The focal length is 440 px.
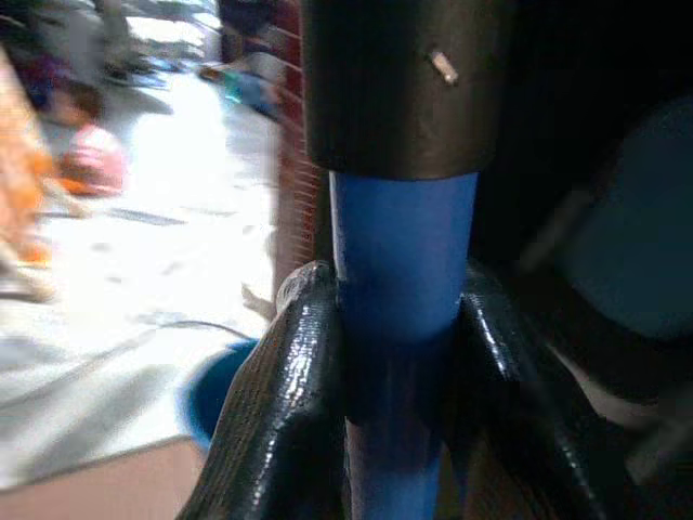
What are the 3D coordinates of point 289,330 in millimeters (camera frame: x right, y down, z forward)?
(-9, 12, 67)

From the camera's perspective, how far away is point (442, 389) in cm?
7.6

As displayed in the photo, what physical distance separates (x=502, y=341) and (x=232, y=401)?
3.9cm

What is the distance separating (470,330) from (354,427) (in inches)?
1.28

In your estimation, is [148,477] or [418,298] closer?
[418,298]

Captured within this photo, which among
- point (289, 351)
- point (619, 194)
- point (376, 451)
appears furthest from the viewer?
point (619, 194)

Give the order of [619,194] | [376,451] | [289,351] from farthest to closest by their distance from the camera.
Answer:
[619,194] → [376,451] → [289,351]

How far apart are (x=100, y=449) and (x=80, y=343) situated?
339 millimetres

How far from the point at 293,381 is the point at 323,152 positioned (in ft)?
0.104

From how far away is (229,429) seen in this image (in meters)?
0.057

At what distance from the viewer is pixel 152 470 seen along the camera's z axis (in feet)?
2.982

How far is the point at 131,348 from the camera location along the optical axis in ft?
3.848

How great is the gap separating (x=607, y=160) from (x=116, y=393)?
1224mm

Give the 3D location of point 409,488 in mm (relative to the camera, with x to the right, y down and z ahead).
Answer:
(13, 48, 90)

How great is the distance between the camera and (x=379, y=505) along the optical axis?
0.095 meters

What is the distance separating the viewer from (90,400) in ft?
3.357

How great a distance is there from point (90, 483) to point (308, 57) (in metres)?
1.076

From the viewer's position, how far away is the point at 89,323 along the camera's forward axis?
4.033 ft

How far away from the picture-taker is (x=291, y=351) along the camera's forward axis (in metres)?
0.063

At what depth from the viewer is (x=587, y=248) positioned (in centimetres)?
90.5

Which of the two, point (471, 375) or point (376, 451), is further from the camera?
point (376, 451)

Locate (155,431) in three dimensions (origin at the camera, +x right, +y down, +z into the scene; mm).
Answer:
(-426, 396, 979)
